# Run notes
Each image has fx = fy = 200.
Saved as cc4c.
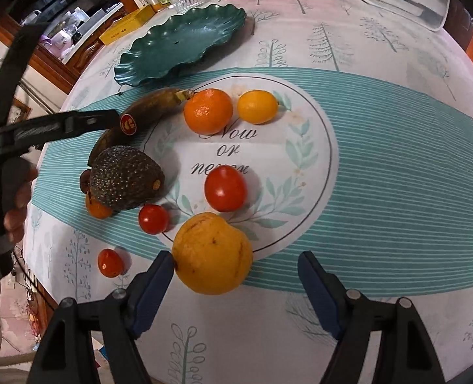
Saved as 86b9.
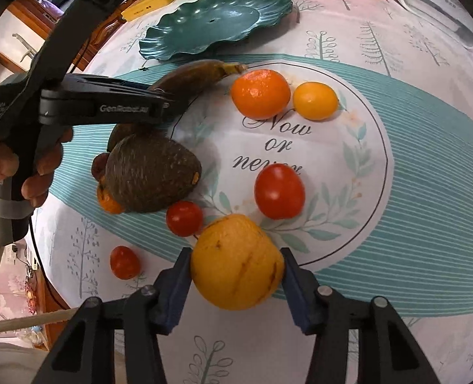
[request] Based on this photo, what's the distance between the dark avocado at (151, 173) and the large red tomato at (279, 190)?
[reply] 84 mm
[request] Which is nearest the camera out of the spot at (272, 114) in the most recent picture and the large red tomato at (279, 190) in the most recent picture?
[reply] the large red tomato at (279, 190) in the most recent picture
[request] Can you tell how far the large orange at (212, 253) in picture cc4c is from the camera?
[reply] 110 mm
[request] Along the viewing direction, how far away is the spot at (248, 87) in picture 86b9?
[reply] 135 mm
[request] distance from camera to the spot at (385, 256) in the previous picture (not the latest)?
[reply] 122 mm
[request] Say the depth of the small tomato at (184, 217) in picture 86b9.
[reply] 136 mm
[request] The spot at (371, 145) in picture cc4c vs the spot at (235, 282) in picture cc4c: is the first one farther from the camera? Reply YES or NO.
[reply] YES
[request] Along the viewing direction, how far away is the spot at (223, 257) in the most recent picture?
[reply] 87 mm
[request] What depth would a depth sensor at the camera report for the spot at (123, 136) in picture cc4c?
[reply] 198 mm
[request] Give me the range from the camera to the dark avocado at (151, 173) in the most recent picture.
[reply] 126 mm
